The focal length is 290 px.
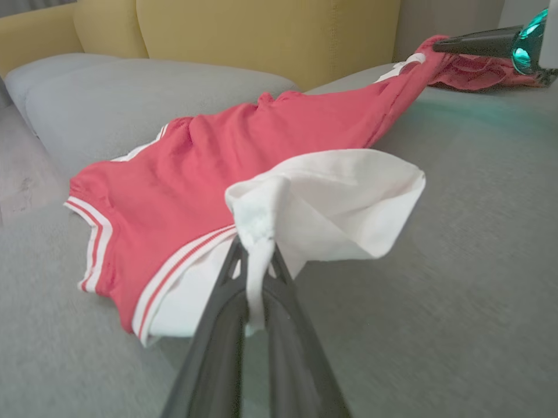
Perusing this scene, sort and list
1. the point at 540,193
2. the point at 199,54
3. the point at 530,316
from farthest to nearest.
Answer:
the point at 199,54, the point at 540,193, the point at 530,316

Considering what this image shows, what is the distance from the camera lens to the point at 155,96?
2.053 ft

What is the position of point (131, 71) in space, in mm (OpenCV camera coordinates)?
(-491, -461, 908)

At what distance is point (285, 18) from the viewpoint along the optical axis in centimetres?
72.6

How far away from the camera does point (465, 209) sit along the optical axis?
22.5 centimetres

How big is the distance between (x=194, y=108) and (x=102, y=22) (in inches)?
61.97

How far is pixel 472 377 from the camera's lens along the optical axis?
0.457 ft

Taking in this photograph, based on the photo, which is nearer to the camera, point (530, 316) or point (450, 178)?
point (530, 316)

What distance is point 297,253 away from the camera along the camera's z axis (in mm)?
113

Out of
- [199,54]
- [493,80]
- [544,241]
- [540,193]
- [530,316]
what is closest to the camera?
[530,316]

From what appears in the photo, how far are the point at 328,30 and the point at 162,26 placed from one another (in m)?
0.84

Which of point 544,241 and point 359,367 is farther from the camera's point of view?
point 544,241

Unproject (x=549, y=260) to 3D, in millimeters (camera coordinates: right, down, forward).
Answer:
(178, 34, 193)

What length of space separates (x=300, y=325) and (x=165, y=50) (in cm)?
144.5

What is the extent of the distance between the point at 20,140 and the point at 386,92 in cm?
219.3

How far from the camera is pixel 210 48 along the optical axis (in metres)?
0.98

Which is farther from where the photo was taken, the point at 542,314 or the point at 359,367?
the point at 542,314

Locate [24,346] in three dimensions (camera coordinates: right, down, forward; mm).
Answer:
(-153, 83, 149)

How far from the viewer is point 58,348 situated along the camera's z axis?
14.7 cm

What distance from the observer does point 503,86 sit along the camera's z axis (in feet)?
1.42

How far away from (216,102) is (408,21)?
23.75 inches

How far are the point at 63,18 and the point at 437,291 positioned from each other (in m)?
2.82

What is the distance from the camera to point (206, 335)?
61mm
